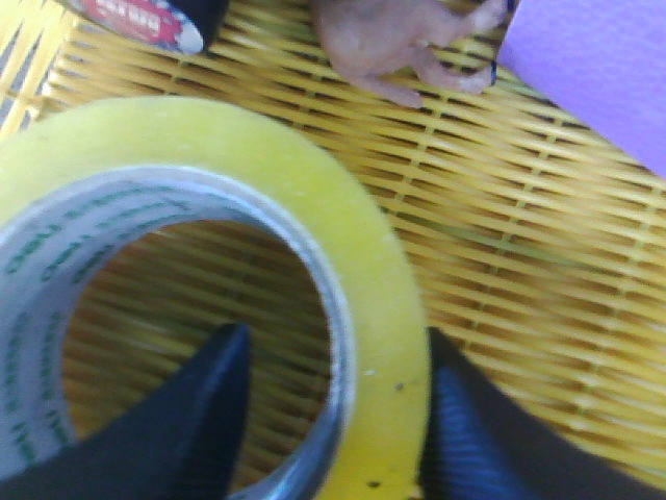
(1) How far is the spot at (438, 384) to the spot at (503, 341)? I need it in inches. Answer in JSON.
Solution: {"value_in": 2.4}
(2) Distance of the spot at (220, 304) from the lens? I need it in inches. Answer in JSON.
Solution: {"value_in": 6.1}
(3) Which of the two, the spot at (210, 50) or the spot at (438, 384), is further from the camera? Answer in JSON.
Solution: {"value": "spot at (210, 50)"}
